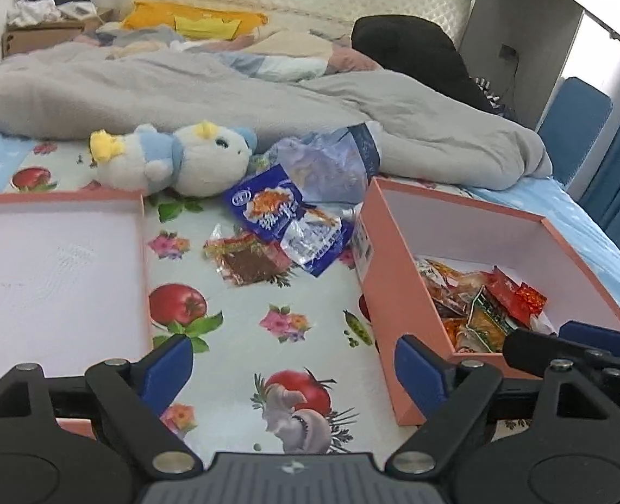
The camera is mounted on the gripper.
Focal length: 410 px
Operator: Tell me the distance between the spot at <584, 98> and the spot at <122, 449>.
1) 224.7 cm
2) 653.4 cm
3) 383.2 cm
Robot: 1
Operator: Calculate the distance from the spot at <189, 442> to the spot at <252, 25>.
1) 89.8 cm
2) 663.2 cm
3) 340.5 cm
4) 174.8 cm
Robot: 4
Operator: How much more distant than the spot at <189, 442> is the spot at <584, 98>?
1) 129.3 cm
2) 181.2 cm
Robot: 1
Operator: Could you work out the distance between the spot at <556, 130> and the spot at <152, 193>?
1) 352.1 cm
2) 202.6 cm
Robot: 2
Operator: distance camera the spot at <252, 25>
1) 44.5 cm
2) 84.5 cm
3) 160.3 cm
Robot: 3
